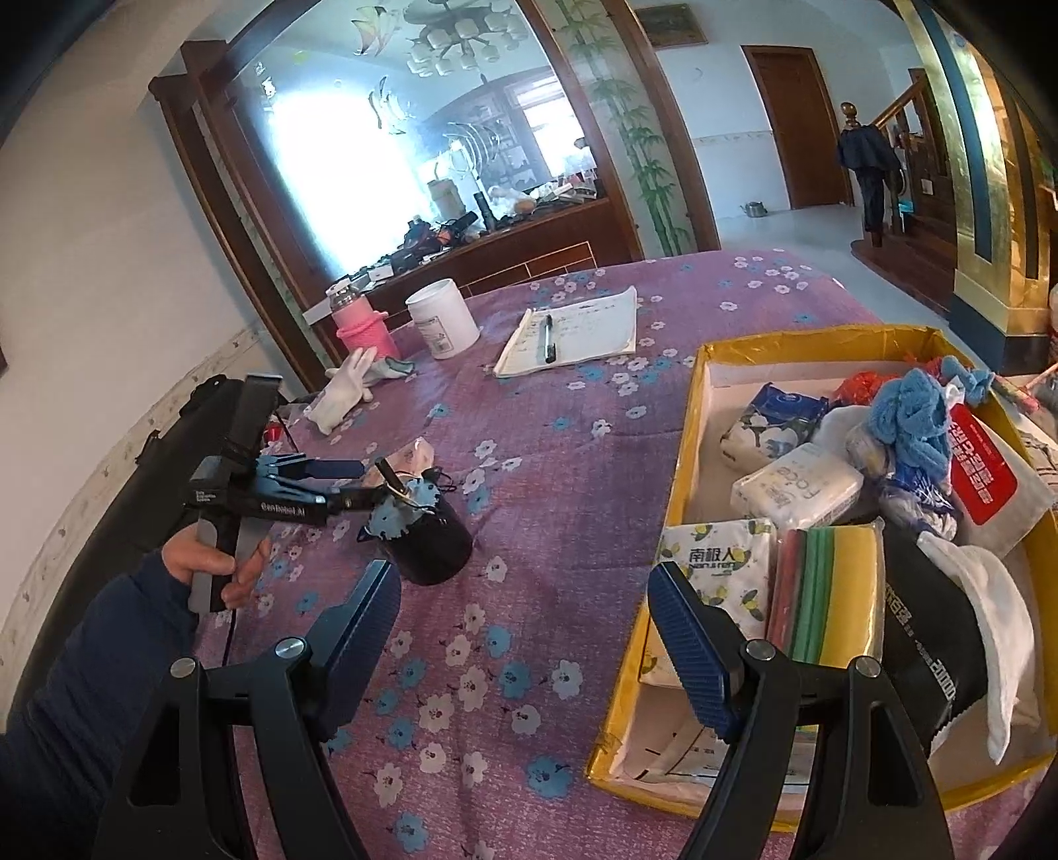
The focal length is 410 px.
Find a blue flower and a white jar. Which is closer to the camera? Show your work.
Blue flower: at (479, 499), depth ~ 32.3 cm
White jar: at (442, 318), depth ~ 57.5 cm
Depths: 32.3 < 57.5
Answer: blue flower
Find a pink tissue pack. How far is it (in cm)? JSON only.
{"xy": [414, 457], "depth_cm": 35.6}
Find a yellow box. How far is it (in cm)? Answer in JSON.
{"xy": [684, 466], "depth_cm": 21.9}
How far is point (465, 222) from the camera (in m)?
1.20
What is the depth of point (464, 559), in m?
0.28
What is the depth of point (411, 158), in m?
1.14
